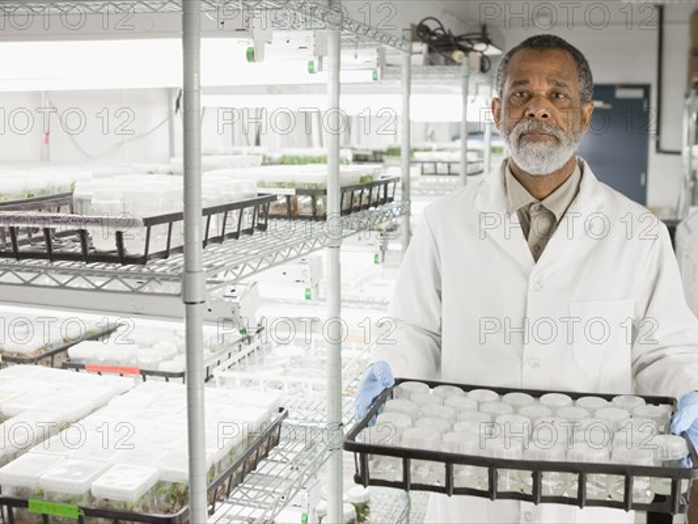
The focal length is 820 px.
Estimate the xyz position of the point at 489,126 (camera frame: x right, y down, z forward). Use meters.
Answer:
(0.85, -0.82, 4.99)

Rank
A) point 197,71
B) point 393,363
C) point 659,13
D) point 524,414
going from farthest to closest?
point 659,13
point 393,363
point 524,414
point 197,71

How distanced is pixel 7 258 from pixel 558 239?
1.30 m

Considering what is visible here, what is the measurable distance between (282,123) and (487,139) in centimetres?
174

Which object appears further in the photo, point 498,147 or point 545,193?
point 498,147

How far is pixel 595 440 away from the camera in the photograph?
163cm

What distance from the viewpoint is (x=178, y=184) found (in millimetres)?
1924

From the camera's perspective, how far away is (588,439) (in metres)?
1.63

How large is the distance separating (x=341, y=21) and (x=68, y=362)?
130 centimetres

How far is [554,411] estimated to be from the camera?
179 cm

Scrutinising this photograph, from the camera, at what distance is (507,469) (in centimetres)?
161

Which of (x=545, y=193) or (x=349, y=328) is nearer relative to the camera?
(x=545, y=193)

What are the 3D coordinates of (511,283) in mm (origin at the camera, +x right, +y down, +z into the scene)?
(419, 56, 2119)

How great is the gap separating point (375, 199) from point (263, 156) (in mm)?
1149

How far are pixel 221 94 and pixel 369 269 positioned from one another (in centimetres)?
117

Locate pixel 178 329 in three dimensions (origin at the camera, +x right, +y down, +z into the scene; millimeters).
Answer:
(-553, 219, 2666)

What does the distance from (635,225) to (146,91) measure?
112 inches

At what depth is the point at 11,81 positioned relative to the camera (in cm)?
281

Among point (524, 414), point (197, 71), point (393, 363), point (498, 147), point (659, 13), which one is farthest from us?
point (659, 13)

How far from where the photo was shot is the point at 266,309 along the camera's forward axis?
11.0 feet

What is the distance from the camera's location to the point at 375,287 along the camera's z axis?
12.4 feet

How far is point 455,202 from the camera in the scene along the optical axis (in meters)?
2.27

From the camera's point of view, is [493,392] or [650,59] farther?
[650,59]
